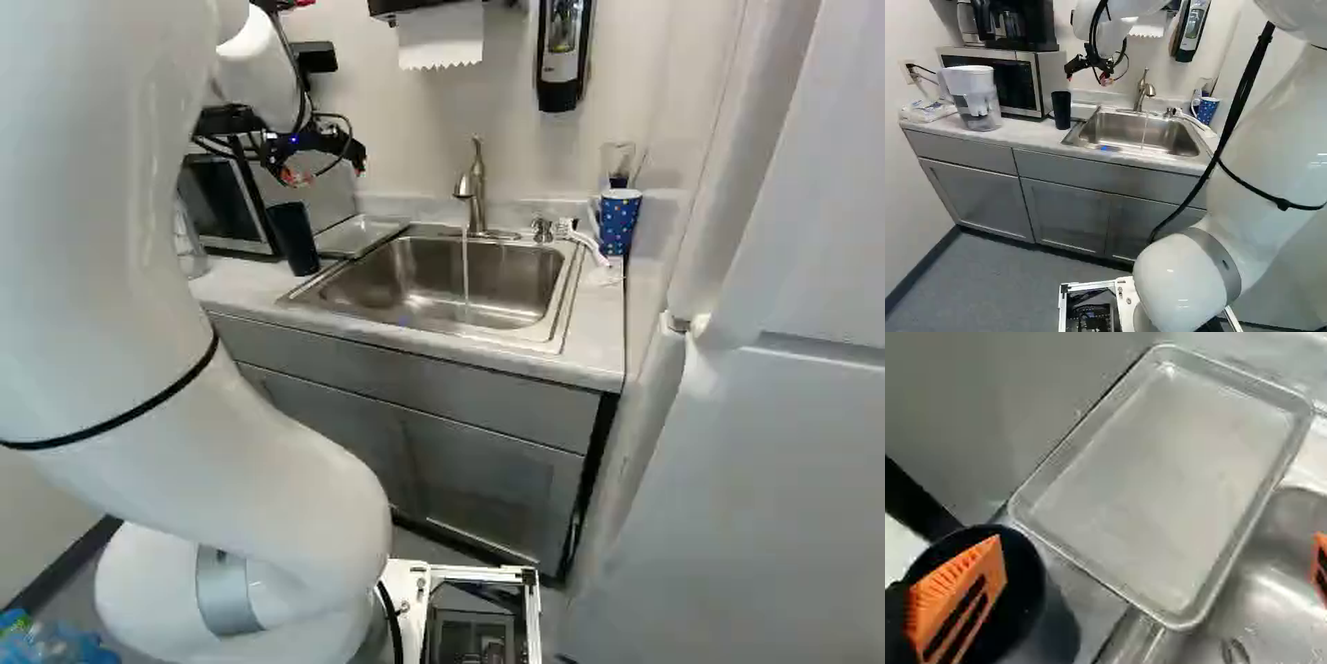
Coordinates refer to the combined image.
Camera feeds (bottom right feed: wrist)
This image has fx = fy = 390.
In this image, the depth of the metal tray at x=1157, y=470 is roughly 0.456 m.
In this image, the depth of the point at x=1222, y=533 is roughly 0.405 m.
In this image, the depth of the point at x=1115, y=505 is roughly 0.440 m.
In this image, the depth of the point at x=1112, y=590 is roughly 0.381 m.
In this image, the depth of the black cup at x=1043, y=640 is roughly 0.274 m.
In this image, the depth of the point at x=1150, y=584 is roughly 0.390 m.
